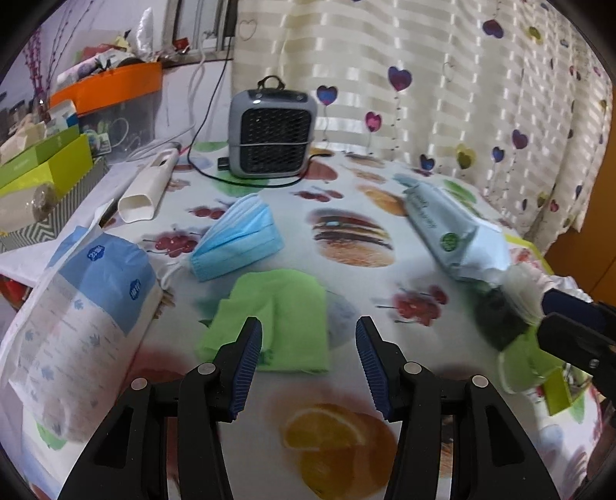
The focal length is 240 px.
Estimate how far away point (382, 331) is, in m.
0.179
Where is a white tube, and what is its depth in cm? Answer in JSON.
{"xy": [148, 189], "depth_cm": 21.7}
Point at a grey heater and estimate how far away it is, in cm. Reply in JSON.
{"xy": [272, 135], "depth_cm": 27.6}
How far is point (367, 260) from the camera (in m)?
0.236
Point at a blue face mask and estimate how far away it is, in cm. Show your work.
Position in the image: (235, 239)
Opposite edges: (221, 217), (242, 268)
Apparent span = √((242 − 221)² + (268 − 217)²) = 55 px
Physical span ≈ 4.7 cm
Distance from the camera = focal length × physical span ÷ apparent span = 240 × 4.7 ÷ 55 = 20.5 cm
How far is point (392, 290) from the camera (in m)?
0.212
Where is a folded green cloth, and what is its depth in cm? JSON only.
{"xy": [283, 317], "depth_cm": 16.4}
